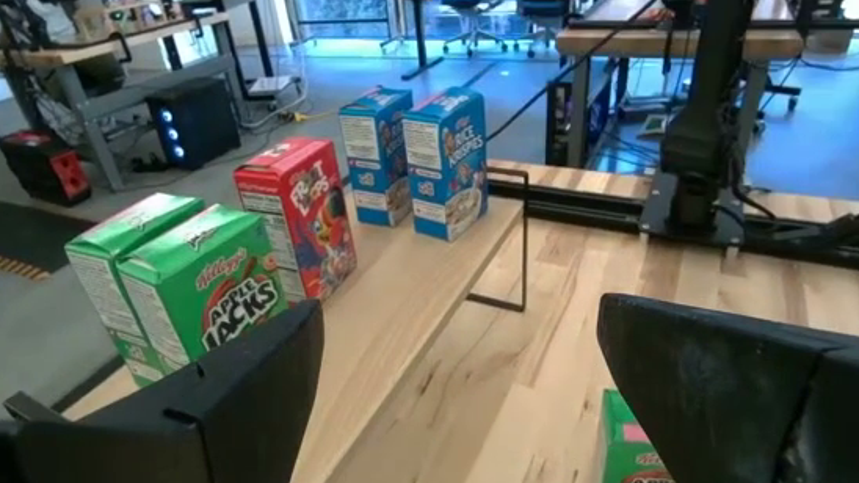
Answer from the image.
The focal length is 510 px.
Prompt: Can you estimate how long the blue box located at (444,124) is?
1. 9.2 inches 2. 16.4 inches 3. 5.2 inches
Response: 3

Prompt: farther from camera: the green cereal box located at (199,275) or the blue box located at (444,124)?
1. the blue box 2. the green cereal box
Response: 1

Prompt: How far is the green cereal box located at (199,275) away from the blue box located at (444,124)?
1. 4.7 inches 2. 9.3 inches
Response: 2

